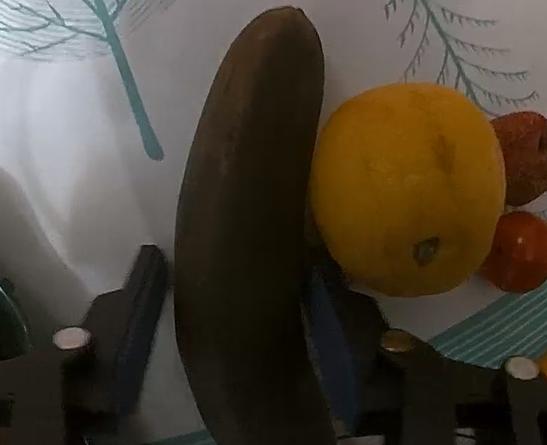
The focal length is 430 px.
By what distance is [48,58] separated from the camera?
0.406 feet

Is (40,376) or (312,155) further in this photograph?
(312,155)

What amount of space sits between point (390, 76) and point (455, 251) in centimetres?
7.0

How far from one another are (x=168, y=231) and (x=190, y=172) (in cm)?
3.0

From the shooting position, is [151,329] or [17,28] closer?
[151,329]

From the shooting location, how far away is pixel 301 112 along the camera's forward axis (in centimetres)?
11.0

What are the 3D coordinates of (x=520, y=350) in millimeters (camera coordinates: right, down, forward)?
(95, 52, 141)

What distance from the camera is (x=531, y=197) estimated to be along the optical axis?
121 mm

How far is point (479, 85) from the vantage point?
13.9 cm

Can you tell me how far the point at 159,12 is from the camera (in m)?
0.128

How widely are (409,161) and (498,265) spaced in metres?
0.064

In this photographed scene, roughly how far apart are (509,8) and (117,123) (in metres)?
0.159

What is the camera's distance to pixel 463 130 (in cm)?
8.7

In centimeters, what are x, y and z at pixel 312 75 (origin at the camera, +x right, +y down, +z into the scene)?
(1.1, -4.0, 11.3)

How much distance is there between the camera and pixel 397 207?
0.284ft

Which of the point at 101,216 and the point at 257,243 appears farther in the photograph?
the point at 101,216

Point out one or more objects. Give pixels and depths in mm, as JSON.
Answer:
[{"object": "wrinkled red pear-shaped fruit", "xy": [527, 155], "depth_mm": 114}, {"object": "large yellow citrus fruit", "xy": [407, 188], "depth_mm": 85}, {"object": "small red round fruit", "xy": [520, 250], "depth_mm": 118}]

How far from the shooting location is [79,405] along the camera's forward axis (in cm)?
6.6
